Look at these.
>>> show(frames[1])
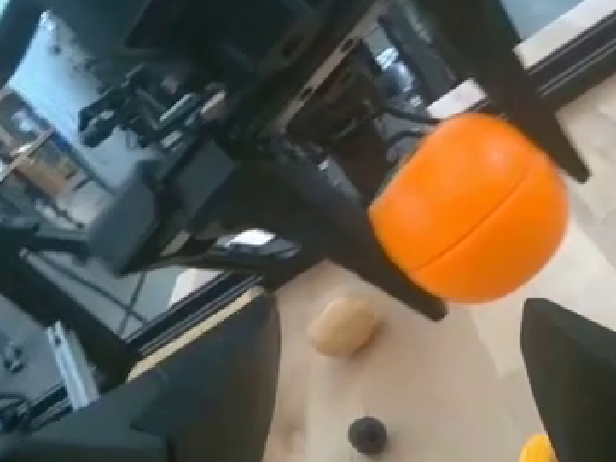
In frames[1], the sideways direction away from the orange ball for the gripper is left.
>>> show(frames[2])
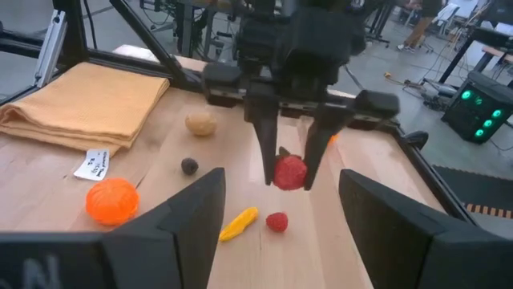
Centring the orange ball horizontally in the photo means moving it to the right.
